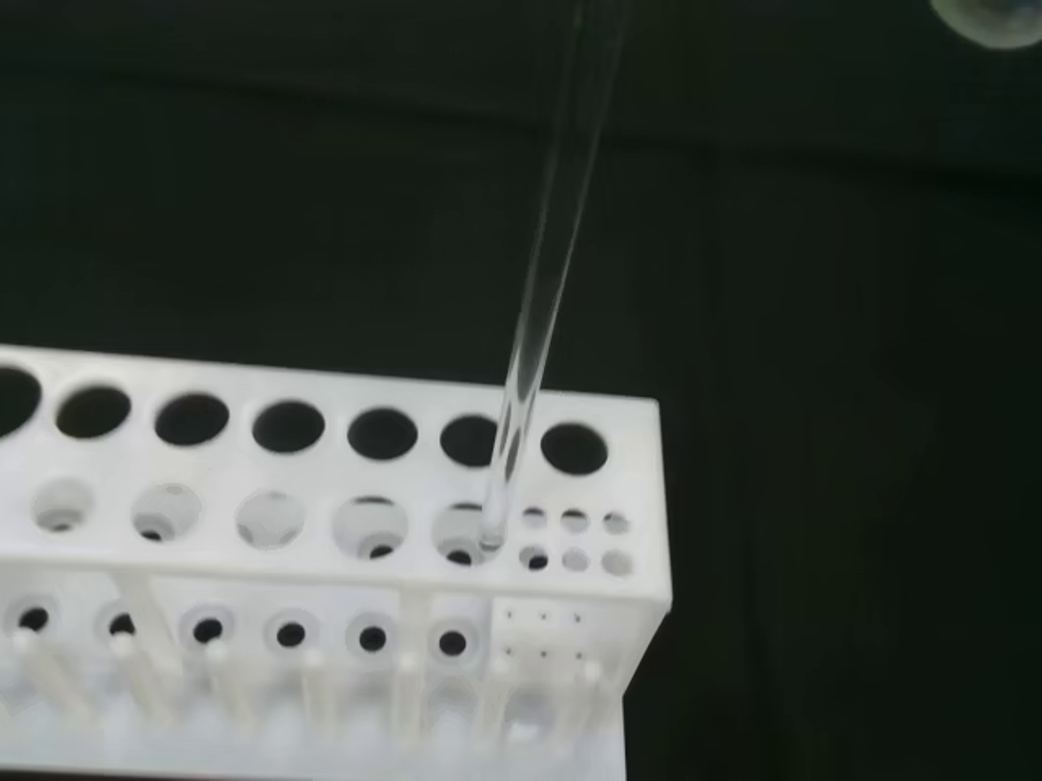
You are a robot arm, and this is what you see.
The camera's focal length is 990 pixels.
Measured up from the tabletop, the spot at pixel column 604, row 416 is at 9 cm.
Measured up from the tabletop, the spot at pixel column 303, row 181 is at 0 cm.
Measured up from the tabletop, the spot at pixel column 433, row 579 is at 9 cm.
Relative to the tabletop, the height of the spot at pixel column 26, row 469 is 9 cm.
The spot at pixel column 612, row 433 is 9 cm above the tabletop.
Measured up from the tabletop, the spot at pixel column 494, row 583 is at 9 cm.
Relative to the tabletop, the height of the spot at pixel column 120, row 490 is 9 cm.
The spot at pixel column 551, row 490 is 9 cm above the tabletop.
